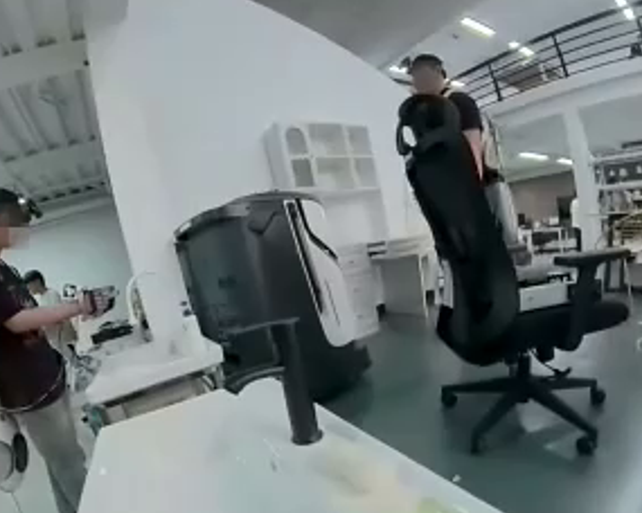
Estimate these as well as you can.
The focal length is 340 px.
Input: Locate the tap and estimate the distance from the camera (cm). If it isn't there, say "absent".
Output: (300, 388), 42 centimetres
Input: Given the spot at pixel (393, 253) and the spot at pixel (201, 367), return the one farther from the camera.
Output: spot at pixel (393, 253)
